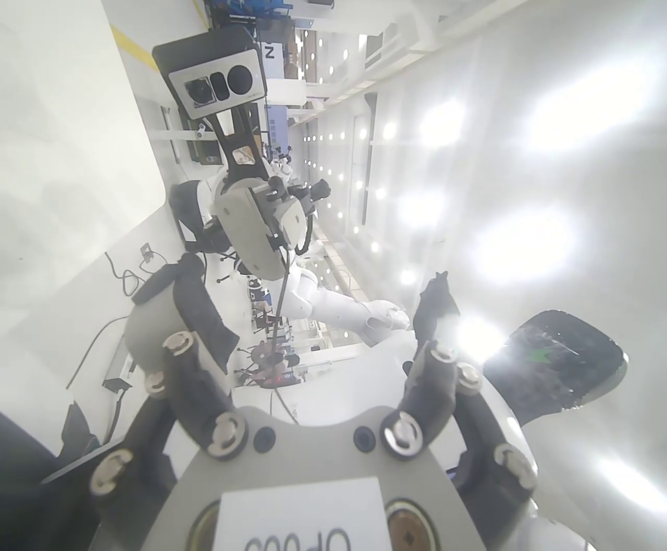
> Distance from camera: which is greater, the spot at pixel <195, 201> or the spot at pixel <463, 417>?
the spot at pixel <195, 201>
> Does the spot at pixel <171, 36> appear closer to the camera than the spot at pixel <171, 370> in this picture? (yes/no)
no
> Who is nearer to the camera, the spot at pixel <109, 140> or the spot at pixel <591, 201>?
the spot at pixel <109, 140>
> How far is the spot at pixel <74, 82> from where the picture was taken?
about 34 centimeters
> what's the real distance the spot at pixel <591, 201> to the spot at pixel <74, 82>
about 441 centimeters
